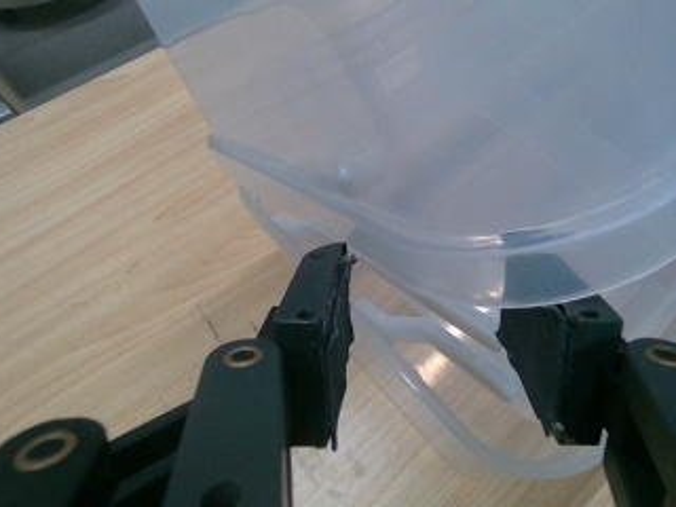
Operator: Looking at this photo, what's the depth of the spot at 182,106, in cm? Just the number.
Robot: 39.4
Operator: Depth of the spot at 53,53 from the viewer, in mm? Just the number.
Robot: 1507
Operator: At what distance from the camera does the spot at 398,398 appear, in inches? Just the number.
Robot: 9.7
